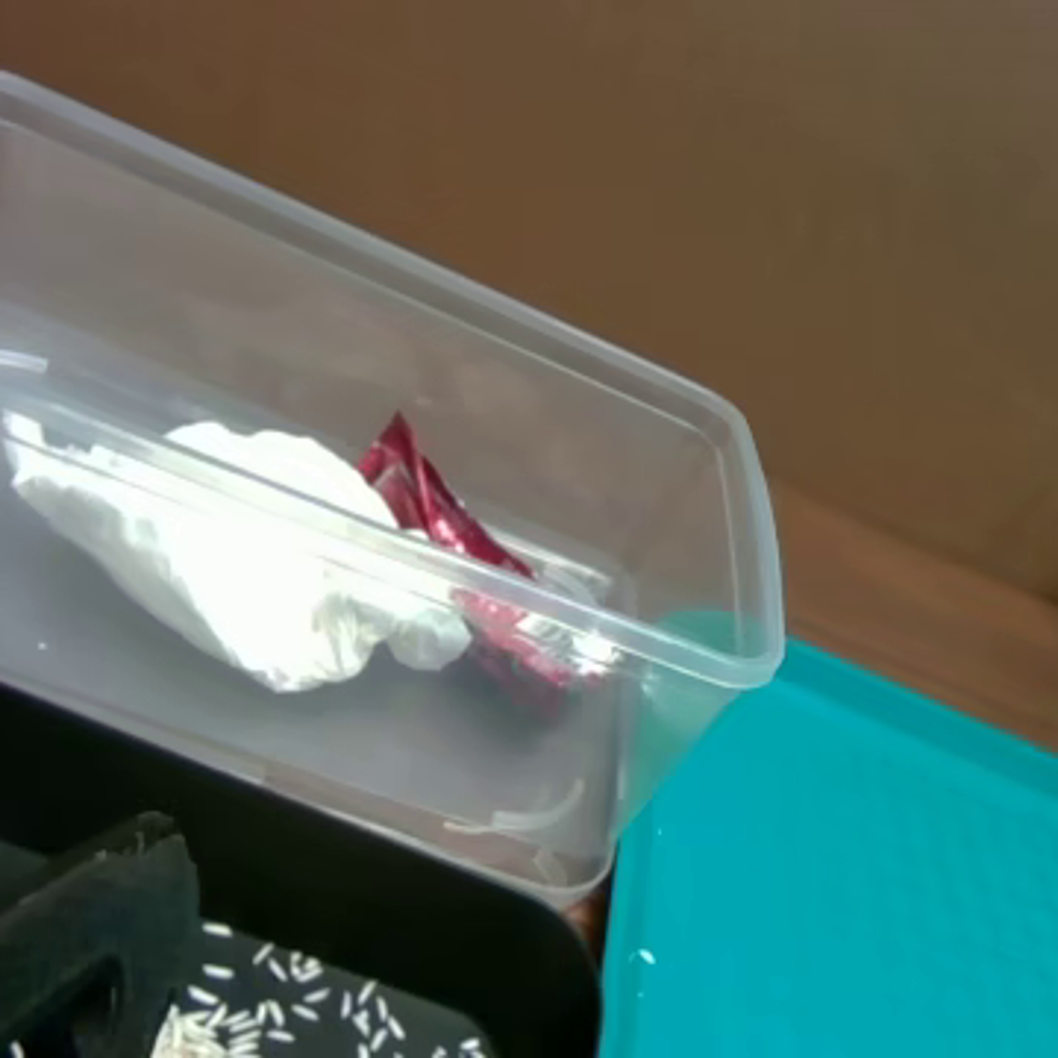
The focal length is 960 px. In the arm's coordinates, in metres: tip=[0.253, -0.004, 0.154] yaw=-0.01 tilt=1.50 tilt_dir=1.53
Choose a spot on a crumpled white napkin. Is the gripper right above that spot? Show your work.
Crumpled white napkin: at (242, 574)
Going straight down, the gripper lands: below the image
Error right in the image ≈ -0.076 m
Error up in the image ≈ 0.173 m
Image right, in the arm's axes = (cos(yaw), sin(yaw)) = (cos(-0.01), sin(-0.01)) = (1.000, -0.010)
Image up, in the arm's axes = (-sin(yaw), cos(yaw)) = (0.010, 1.000)
Move = error right × image right + error up × image up = -0.076 × (1.000, -0.010) + 0.173 × (0.010, 1.000) = (-0.074, 0.174) m
Target = tip + move = (0.253, -0.004) + (-0.074, 0.174) = (0.179, 0.170) m
Distance to move = √((-0.074)² + 0.174²) = 0.189 m
Lined up (within 0.02 m)? 0.189 ≥ 0.02, so no
